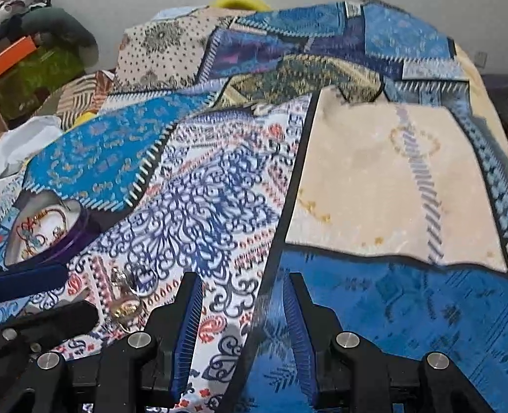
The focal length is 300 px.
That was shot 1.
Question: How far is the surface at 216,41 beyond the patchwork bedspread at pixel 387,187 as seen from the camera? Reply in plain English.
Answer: The surface at 216,41 sits 36.8cm further back.

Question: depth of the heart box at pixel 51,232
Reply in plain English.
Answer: Approximately 24.7cm.

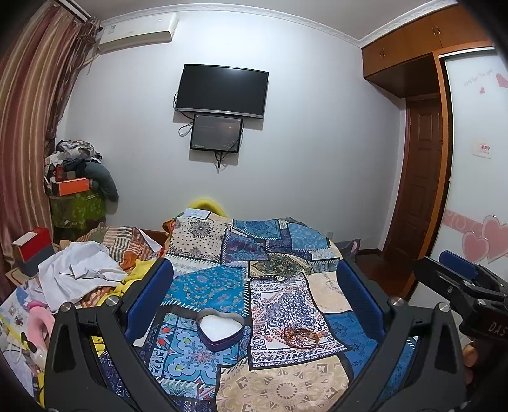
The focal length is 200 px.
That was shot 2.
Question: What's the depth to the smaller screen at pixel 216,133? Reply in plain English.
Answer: 146.5cm.

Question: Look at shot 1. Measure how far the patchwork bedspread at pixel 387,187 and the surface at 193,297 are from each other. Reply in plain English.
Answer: Best guess: 17.6cm.

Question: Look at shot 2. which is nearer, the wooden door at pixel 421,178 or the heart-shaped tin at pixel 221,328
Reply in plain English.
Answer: The heart-shaped tin is nearer the lens.

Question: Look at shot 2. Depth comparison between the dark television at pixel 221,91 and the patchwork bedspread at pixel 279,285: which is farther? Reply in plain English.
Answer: My answer is the dark television.

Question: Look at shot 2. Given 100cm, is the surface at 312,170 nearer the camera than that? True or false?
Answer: false

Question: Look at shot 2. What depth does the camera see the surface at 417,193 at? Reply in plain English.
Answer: The camera is 153.9cm from the surface at 417,193.

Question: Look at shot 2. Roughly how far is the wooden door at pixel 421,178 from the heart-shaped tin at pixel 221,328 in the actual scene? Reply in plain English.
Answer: My estimate is 223.5cm.

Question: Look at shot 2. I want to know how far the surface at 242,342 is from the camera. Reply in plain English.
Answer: 31.6cm or so.

